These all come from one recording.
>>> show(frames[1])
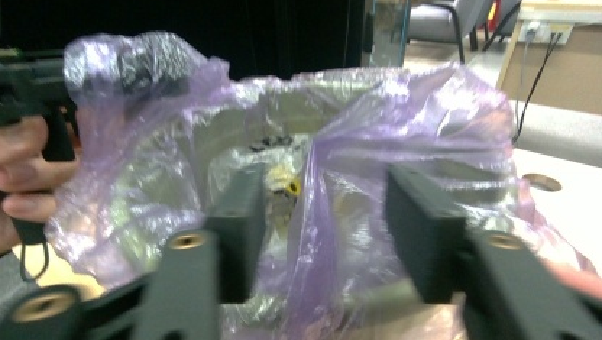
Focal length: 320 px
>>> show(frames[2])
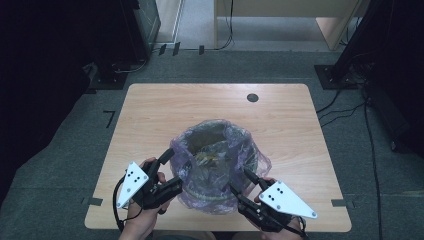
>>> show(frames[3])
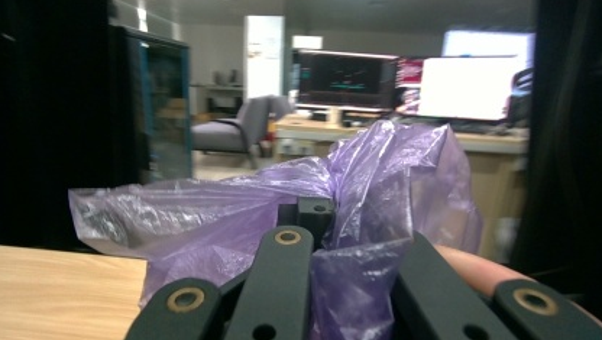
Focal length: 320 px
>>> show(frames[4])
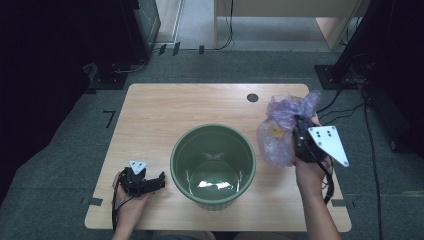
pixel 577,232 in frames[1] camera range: 0.38 meters
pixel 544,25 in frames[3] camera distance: 1.09 meters
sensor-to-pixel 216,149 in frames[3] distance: 3.25 meters
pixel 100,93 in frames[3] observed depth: 1.22 meters
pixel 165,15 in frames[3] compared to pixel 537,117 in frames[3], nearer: pixel 537,117 in frames[3]
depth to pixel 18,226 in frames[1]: 0.19 meters
